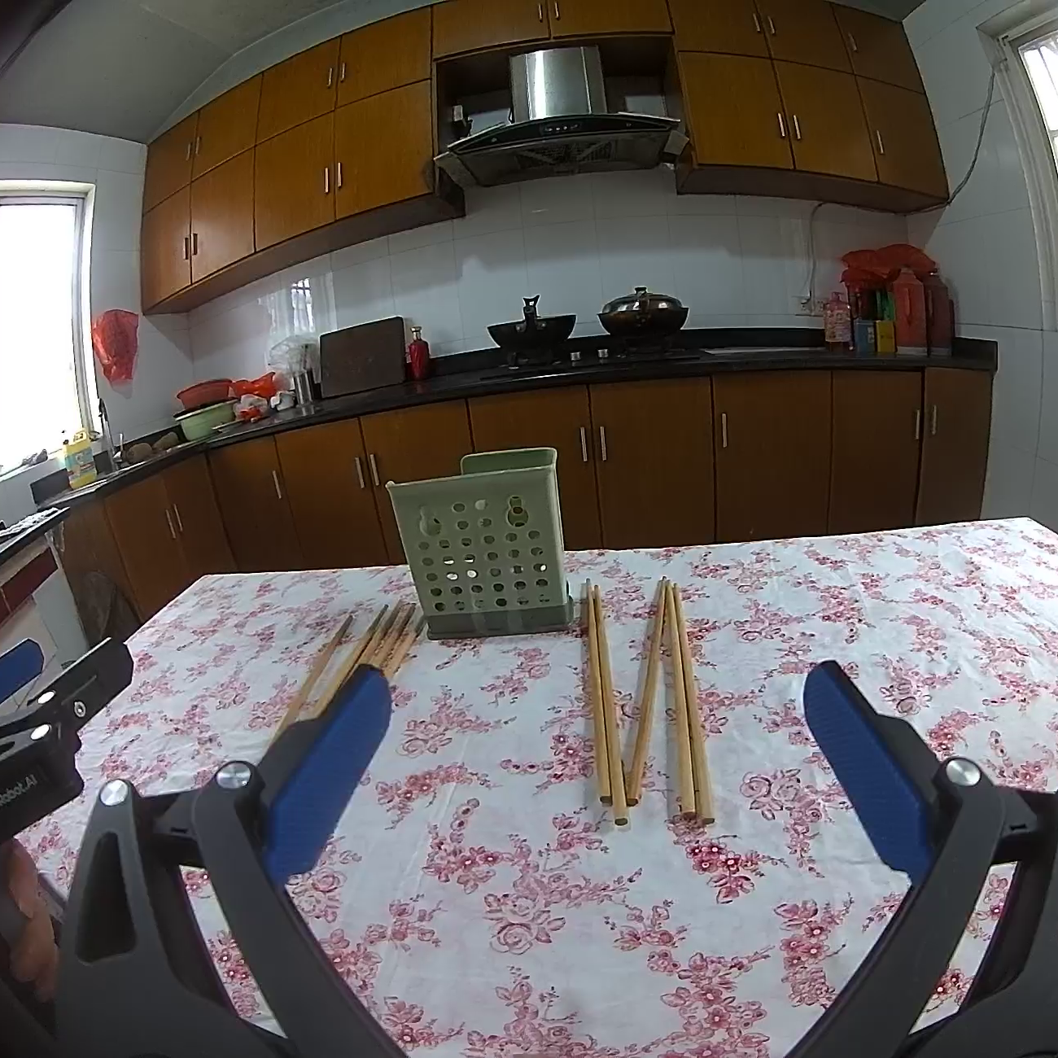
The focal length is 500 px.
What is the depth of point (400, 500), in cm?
36.4
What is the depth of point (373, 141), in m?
1.285
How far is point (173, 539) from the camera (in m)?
1.313
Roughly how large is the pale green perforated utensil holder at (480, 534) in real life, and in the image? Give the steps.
True span ≈ 15.6 cm
Edge pixels: (470, 455), (490, 635)
Span in the image = sqrt((490 - 470)^2 + (635 - 455)^2) = 181 px
